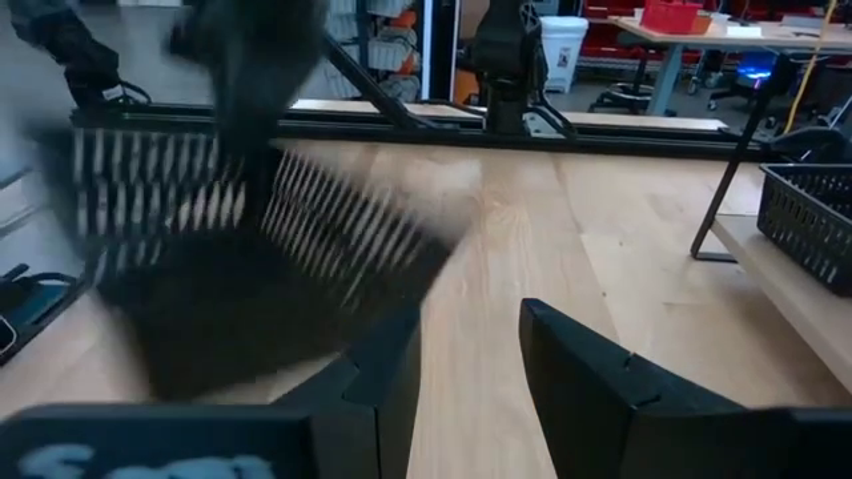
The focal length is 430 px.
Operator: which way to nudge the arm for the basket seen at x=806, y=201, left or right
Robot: I'd say right.
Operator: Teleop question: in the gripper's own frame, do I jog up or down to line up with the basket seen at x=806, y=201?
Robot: Shift down.
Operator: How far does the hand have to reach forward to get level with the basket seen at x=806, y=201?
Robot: 18.7cm ahead.
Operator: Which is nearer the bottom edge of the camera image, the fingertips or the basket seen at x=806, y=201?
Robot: The fingertips are closer to the bottom edge than the basket seen at x=806, y=201.
